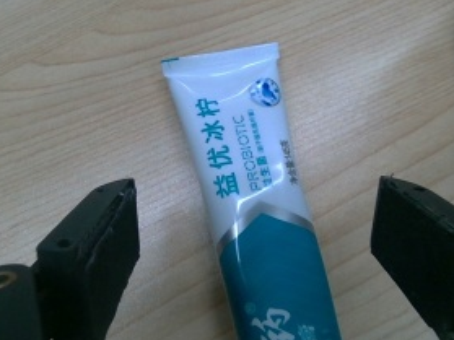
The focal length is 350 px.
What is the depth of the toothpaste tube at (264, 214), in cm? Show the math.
Real size: about 3.3 cm
Opposite edges: (212, 226), (306, 206)
Size in pixels = sqrt((306 - 212)^2 + (226 - 206)^2) = 96 px
Distance from the camera = focal length * real size / size in pixels = 350 * 3.3 / 96 = 12.0 cm
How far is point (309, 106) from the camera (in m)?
0.14
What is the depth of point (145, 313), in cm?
13.4
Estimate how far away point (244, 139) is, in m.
0.12
